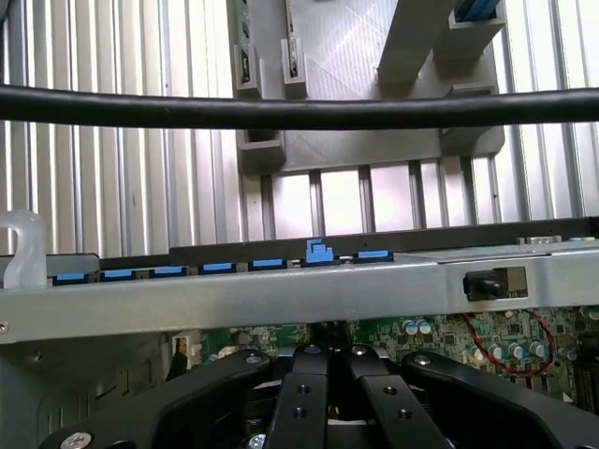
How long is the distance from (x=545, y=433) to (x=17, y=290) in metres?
0.16

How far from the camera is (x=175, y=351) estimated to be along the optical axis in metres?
0.24

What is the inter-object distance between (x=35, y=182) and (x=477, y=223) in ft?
1.19

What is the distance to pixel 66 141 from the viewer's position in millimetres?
305

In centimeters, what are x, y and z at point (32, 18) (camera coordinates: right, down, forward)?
(-23.1, -18.3, 31.7)

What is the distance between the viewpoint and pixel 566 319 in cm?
25.5

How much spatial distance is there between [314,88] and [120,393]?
9.78 inches

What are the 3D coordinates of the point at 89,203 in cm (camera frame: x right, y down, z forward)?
(-17.2, -2.1, 30.0)

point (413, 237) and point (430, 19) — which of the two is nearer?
point (430, 19)

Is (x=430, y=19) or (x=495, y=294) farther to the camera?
(x=430, y=19)

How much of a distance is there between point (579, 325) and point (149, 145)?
35.1cm

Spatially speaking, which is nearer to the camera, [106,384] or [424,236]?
[106,384]

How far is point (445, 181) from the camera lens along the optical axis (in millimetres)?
288

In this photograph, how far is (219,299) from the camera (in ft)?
0.40

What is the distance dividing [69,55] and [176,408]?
0.34 m

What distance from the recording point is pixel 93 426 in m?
0.08

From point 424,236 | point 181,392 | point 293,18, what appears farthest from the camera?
point 293,18

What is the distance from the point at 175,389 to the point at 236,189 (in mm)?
218

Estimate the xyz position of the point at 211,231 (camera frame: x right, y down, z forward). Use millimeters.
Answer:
(-69, 2, 294)

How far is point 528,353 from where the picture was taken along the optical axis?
25.4 cm

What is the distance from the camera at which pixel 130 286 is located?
0.12 meters

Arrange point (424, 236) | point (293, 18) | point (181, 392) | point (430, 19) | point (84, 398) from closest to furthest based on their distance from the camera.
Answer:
point (181, 392) → point (84, 398) → point (430, 19) → point (424, 236) → point (293, 18)

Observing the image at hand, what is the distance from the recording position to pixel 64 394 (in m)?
0.16
